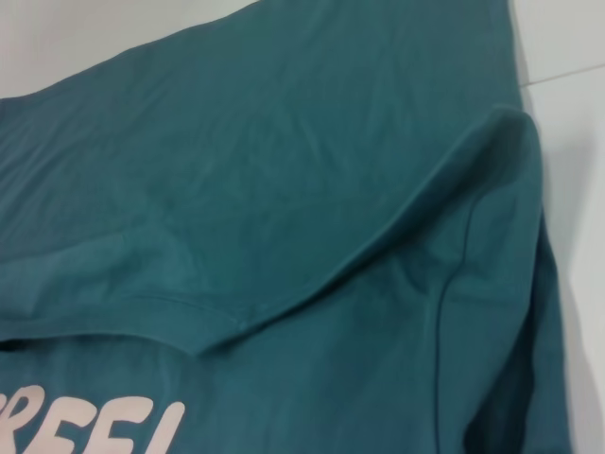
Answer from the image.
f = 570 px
What's the camera's distance to the point at x=65, y=122? In metres, please.
Relative to the camera, the point at x=65, y=122 sits at a depth of 0.559 m.
For the log: distance between the lettering located at x=96, y=431 and the shirt located at x=284, y=161? In metres, please.
The straight-line distance between the lettering located at x=96, y=431 and the shirt located at x=284, y=161 is 0.190 m.
From the camera, how far is the lettering located at x=96, y=431? In metres, please.
The z-distance from the camera to the lettering located at x=96, y=431 is 0.298 m.
Seen from the camera, which is farther off, the point at x=322, y=169 or the point at x=454, y=146?
Of the point at x=322, y=169 and the point at x=454, y=146, the more distant from the viewpoint is the point at x=322, y=169.
From the camera, how far is the shirt located at x=284, y=161? In metres, please.
The shirt located at x=284, y=161 is at a depth of 0.371 m.
